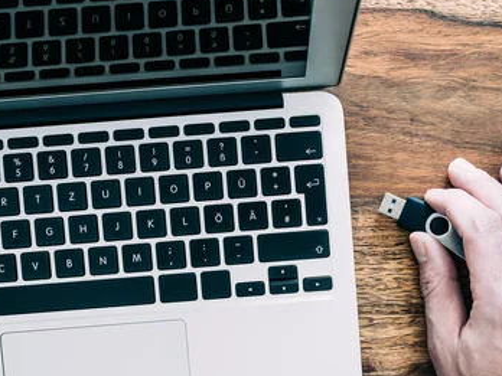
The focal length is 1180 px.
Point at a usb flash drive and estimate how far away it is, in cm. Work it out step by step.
Location: (421, 221)
Edges: (384, 198), (463, 247)
Size in the image = sqrt((463 - 384)**2 + (247 - 198)**2) = 93 px
Physical size ~ 5.4 cm
Depth = focal length * physical size / size in the image = 1180 * 5.4 / 93 = 68.5 cm
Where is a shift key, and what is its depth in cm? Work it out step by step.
Location: (293, 247)
Edges: (258, 248), (328, 244)
Size in the image = sqrt((328 - 258)**2 + (248 - 244)**2) = 70 px
Physical size ~ 3.9 cm
Depth = focal length * physical size / size in the image = 1180 * 3.9 / 70 = 65.7 cm
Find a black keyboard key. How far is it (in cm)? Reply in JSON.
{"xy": [72, 296], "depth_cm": 66.0}
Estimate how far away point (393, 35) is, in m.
0.68
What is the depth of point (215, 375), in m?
0.67
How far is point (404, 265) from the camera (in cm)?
68.5
